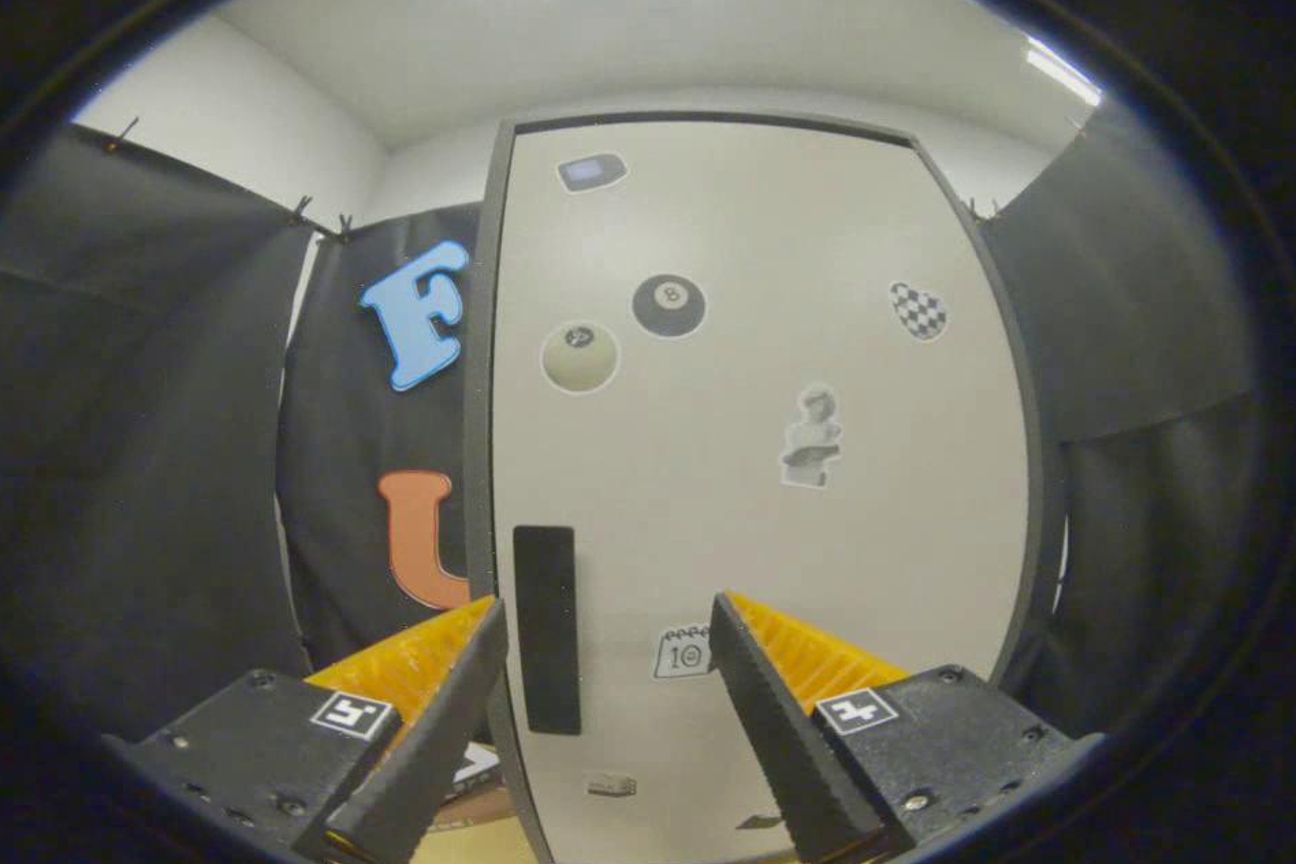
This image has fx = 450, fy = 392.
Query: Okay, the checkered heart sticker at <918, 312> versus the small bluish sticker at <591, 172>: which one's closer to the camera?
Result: the checkered heart sticker
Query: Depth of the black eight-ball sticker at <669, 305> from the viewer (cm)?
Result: approximately 24.1 centimeters
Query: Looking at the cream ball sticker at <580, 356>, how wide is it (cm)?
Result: approximately 4.3 centimeters
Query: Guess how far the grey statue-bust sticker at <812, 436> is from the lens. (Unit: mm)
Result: approximately 221 millimeters
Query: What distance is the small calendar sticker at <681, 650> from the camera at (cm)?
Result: approximately 21.4 centimeters
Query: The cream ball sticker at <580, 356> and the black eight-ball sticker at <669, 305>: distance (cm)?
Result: approximately 6.1 centimeters
